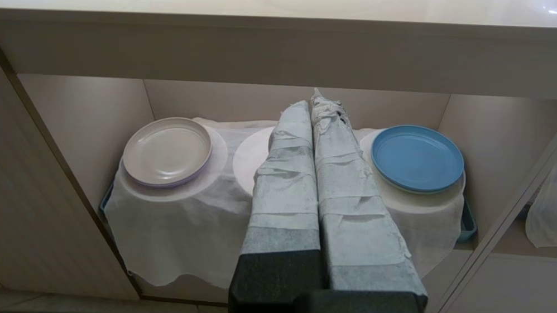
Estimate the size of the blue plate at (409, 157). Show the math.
True size ≈ 18.8 cm
Edges: (372, 150), (463, 168)
Size in pixels = √((463 - 372)² + (168 - 150)²) = 93 px
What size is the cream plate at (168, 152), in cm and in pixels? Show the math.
True size ≈ 18.9 cm
Edges: (124, 152), (210, 152)
Size in pixels = 210 - 124 = 86 px
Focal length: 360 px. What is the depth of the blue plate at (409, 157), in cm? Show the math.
Depth = focal length · true size / size in pixels = 360 · 18.8 / 93 = 72.8 cm
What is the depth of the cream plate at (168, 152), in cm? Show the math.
Depth = focal length · true size / size in pixels = 360 · 18.9 / 86 = 79.1 cm
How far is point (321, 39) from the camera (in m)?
0.42
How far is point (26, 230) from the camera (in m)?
0.79
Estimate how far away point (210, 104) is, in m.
0.95
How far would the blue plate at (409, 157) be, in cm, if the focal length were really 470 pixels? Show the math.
Depth = focal length · true size / size in pixels = 470 · 18.8 / 93 = 95.0 cm
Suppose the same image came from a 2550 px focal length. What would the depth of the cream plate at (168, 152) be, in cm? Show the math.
Depth = focal length · true size / size in pixels = 2550 · 18.9 / 86 = 560.4 cm
